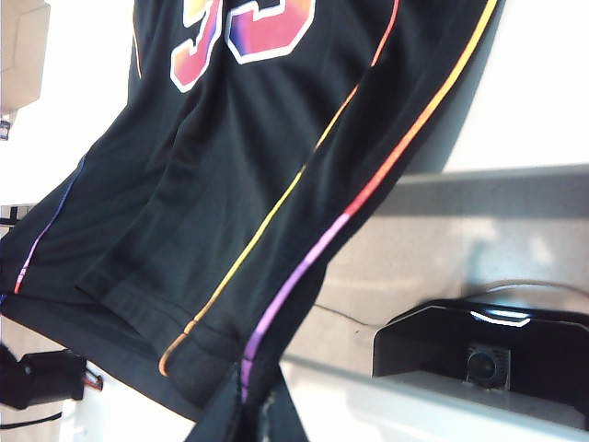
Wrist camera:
Operator: distance from camera to the orange-yellow numerals at (240, 31)? Report lengths in centimetres. Number only.
Robot: 35.2
Operator: Distance of the jersey at (259, 184) from the lens? Report lengths in centimetres. Number only.
Robot: 30.3
Operator: Could you estimate how far the surface at (125, 32) is from the camera? Report lengths in centimetres. Number only.
Robot: 51.8
Operator: Find the distance between the surface at (205, 15) and the camera. Report lengths in centimetres. Number only.
Robot: 37.6
Operator: Distance of the surface at (84, 67) from camera < 130 centimeters?
Robot: yep
Operator: Now find how far the surface at (532, 133) is from the jersey at (259, 184). Report lengths in centimetres. Number only.
Robot: 17.4
